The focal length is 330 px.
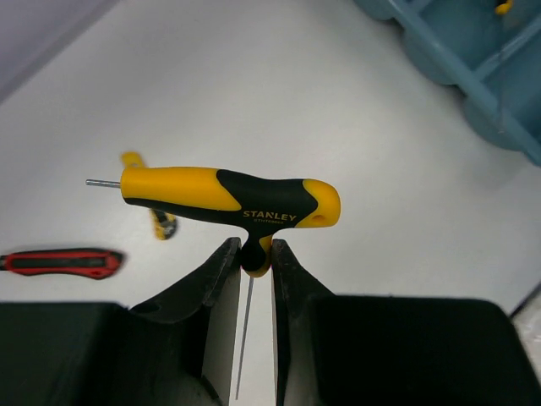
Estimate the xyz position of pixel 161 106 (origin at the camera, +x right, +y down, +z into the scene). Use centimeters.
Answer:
(-14.6, -14.0, 45.1)

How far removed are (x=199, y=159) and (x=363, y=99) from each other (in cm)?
24.5

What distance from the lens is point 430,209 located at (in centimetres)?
46.2

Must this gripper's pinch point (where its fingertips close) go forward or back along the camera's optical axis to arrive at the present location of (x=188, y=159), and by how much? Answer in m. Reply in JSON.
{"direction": "forward", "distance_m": 0.300}

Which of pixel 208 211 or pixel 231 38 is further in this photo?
pixel 231 38

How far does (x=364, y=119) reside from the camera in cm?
46.3

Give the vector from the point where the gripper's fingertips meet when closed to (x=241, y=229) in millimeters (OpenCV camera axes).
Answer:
(-30, 12, 300)

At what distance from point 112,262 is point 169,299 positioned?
0.390 metres

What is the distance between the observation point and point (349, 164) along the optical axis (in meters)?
0.460

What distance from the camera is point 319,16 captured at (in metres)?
0.467

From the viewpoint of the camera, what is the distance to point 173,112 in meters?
0.452

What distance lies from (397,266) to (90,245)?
16.47 inches

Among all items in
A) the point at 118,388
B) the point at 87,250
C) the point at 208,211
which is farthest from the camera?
the point at 87,250

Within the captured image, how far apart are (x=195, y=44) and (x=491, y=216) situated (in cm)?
48.3

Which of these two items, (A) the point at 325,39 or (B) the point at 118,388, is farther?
(A) the point at 325,39

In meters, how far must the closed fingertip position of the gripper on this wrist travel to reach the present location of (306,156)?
0.326

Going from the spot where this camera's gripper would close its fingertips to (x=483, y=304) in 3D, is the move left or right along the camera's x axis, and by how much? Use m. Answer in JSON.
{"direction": "right", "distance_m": 0.028}

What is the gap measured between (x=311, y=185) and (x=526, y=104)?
0.509 metres

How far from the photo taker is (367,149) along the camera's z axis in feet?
1.515

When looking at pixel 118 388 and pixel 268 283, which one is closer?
pixel 118 388

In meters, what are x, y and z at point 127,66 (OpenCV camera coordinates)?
(-0.193, -0.196, 0.451)

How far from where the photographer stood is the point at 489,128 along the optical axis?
419mm

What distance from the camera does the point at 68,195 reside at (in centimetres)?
44.0

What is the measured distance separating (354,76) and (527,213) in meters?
0.316

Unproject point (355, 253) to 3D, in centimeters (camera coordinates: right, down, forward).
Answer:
(12.1, 6.2, 45.5)

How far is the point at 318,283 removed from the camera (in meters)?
0.092

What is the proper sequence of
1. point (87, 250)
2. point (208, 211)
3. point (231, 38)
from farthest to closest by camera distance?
1. point (231, 38)
2. point (87, 250)
3. point (208, 211)
